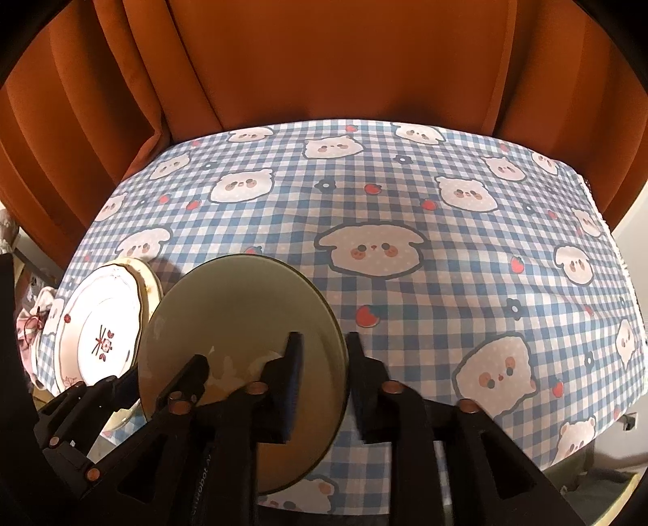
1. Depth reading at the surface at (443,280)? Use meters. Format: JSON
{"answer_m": 0.240}
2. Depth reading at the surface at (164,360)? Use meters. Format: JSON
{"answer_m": 0.127}
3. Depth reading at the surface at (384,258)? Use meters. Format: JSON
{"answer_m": 0.259}
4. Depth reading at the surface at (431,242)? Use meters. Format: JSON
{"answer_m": 0.267}
